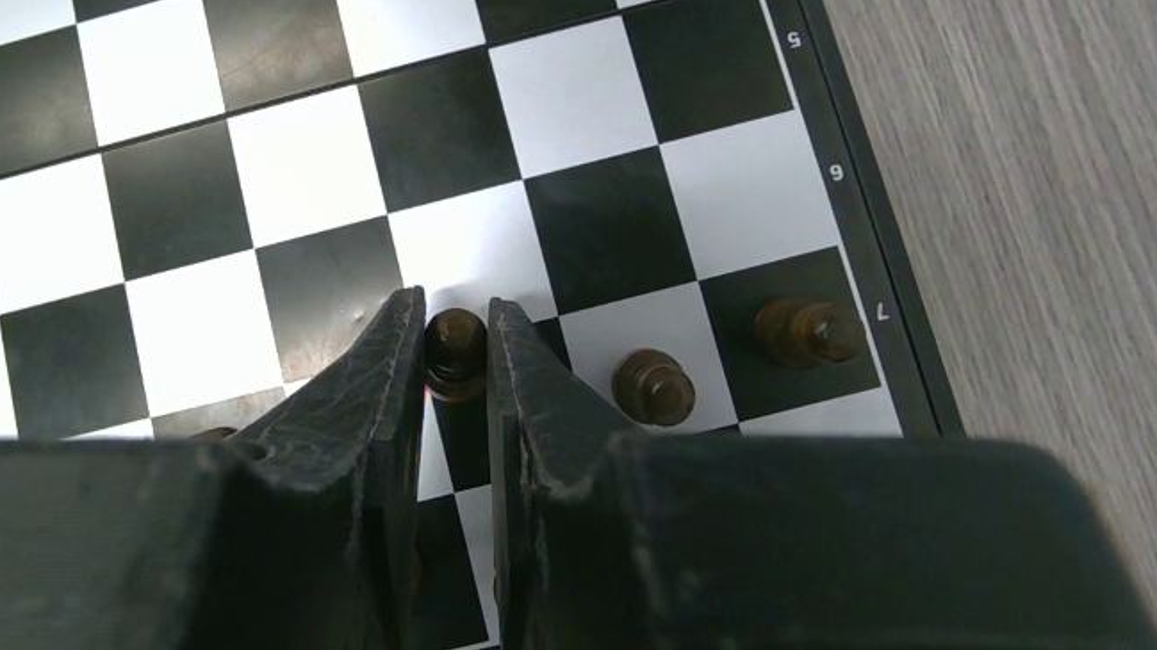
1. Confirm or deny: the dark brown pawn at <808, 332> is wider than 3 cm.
no
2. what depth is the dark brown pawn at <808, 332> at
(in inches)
5.7 in
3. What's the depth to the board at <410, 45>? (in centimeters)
18.0 cm
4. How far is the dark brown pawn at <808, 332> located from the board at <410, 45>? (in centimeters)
10.6 cm
